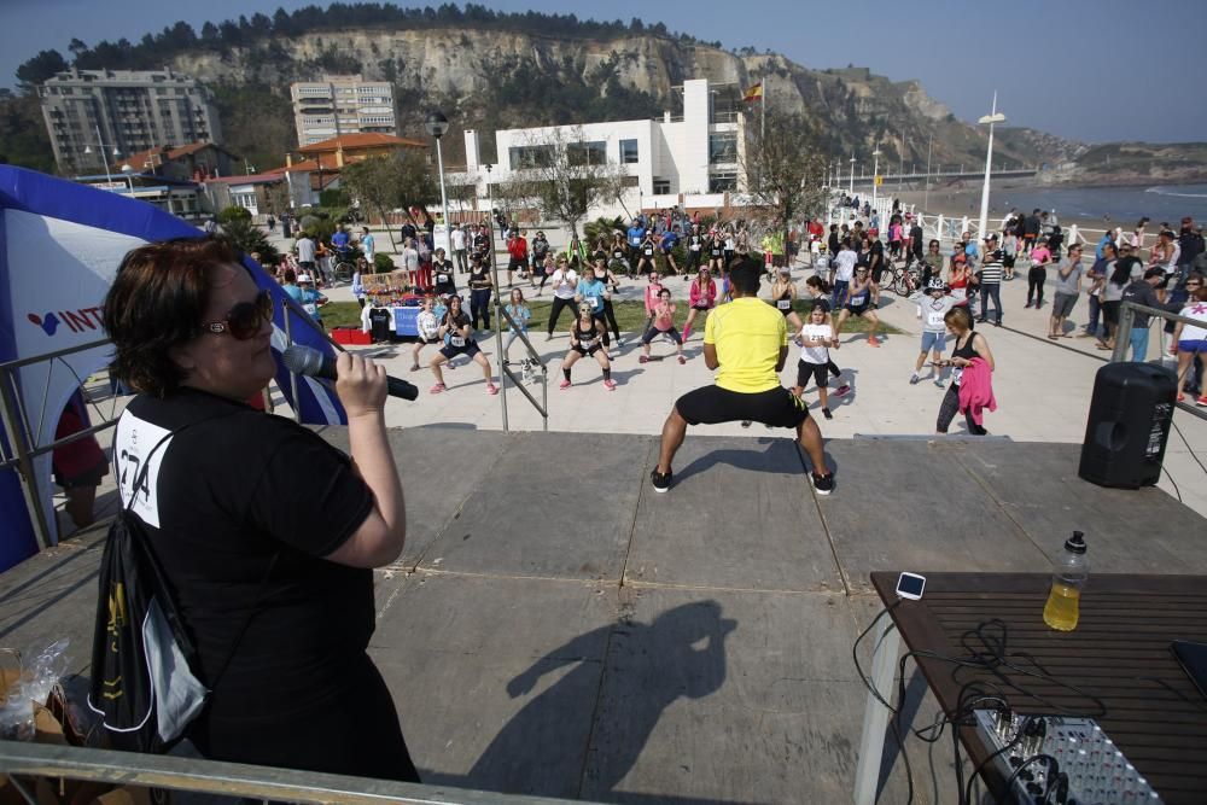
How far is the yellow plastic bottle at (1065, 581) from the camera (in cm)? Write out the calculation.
Edges: (1076, 530), (1059, 631)
Real size ≈ 32.4 cm
Size in pixels = √((1076 − 1059)² + (631 − 530)²) = 102 px
Focal length ≈ 690 px
Distance = focal length × real size ÷ size in pixels = 690 × 32.4 ÷ 102 = 219.2 cm
